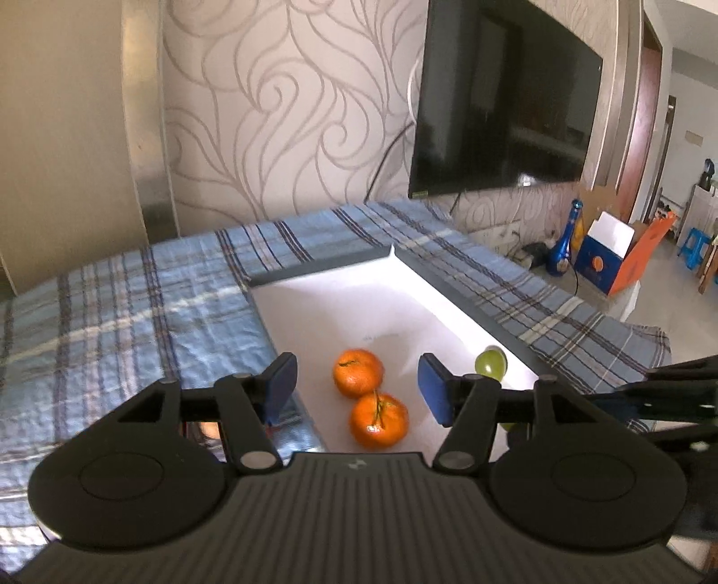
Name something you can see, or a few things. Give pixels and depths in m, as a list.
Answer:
- small green fruit (492, 364): 0.252 m
- wall-mounted TV (503, 108): 0.673 m
- blue bottle (566, 243): 1.090 m

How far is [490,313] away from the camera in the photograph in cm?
34.7

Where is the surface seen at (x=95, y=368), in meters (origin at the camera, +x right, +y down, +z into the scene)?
(-0.249, 0.082, 0.239)

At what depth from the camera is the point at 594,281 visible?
1122 millimetres

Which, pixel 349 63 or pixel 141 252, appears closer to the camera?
pixel 141 252

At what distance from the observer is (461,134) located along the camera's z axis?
0.650m

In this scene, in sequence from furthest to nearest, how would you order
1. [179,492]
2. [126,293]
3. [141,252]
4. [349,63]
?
[349,63] → [141,252] → [126,293] → [179,492]

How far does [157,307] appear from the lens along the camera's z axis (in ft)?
1.047

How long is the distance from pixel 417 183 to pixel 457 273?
312 millimetres

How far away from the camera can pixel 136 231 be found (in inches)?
17.21

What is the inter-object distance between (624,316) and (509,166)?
3.587 feet

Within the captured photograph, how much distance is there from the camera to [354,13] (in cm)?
47.1

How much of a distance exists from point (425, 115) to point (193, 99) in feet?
1.366

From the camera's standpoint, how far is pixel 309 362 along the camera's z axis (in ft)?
0.903

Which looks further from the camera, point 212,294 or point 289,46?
point 289,46

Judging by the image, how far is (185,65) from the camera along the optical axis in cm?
38.8

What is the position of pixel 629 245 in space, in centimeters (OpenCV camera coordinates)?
(103.9, -13.9, 97.0)

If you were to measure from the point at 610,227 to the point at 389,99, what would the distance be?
1.014m
